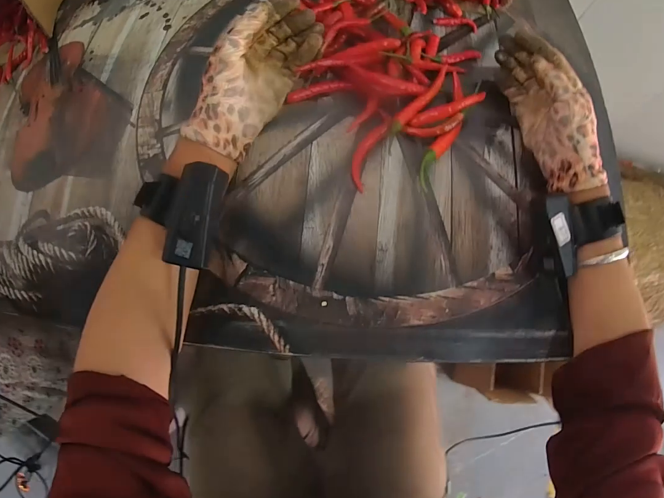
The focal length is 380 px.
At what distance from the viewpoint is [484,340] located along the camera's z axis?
0.295 meters

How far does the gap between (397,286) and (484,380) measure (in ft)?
1.960

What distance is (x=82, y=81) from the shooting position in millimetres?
350

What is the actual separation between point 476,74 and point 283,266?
0.271 meters

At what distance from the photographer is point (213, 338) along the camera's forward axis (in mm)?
300

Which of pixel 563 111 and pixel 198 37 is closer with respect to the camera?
pixel 563 111

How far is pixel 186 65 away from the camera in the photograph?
1.153ft

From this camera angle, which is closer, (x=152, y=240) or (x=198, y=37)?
(x=152, y=240)

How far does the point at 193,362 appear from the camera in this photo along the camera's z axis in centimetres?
46.5

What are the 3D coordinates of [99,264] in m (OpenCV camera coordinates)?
(-0.224, 0.011, 0.313)

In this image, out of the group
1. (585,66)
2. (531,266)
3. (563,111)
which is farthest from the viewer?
(585,66)

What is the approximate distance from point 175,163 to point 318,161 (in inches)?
4.88

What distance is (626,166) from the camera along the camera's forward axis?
110.2 centimetres

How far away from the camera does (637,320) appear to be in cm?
24.1

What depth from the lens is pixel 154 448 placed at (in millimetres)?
221

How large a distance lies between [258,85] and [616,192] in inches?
15.12

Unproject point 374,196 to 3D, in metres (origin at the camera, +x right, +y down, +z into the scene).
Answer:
(0.036, -0.045, 0.321)

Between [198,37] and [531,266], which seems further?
[198,37]

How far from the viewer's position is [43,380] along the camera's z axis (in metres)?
0.436

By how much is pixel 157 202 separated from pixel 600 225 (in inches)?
14.03

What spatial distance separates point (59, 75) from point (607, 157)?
2.198ft

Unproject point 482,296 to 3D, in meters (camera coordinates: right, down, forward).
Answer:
(0.128, 0.040, 0.304)

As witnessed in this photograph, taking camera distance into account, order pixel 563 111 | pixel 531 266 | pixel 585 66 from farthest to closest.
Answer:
1. pixel 585 66
2. pixel 531 266
3. pixel 563 111
